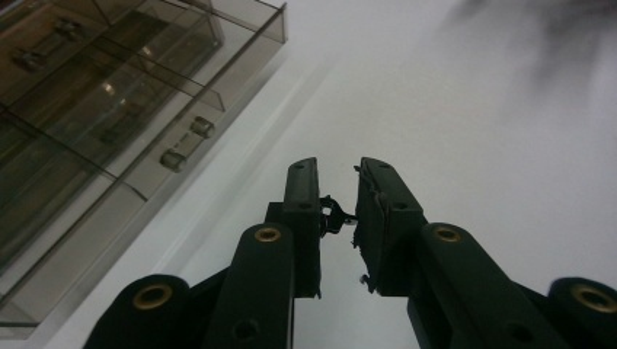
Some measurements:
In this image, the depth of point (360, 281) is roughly 17.9 cm.
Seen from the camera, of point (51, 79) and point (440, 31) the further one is point (440, 31).
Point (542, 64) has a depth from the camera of 25.3 cm.
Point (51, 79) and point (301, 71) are 16.5 cm apart.
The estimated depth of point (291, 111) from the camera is 24.1 cm.
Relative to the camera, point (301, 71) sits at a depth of 26.1 cm.
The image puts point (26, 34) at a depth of 15.5 cm.
